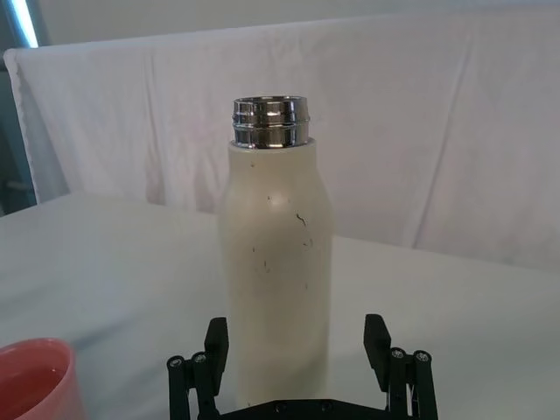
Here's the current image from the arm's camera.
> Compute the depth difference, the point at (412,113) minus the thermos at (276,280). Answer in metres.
0.294 m
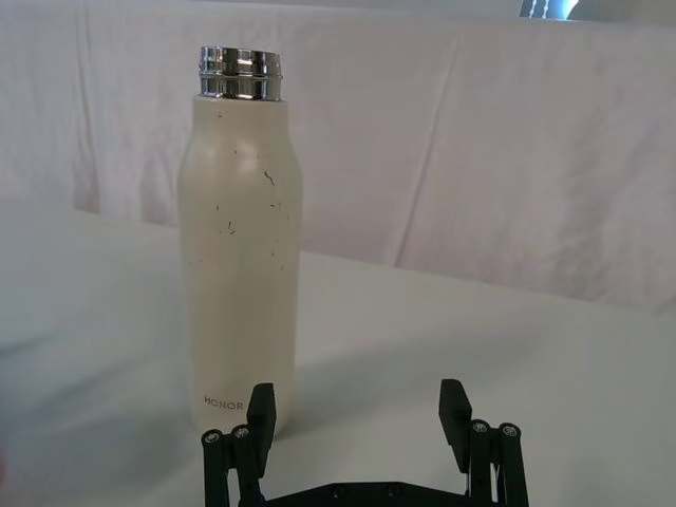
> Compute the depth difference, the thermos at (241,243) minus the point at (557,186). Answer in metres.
-0.309 m
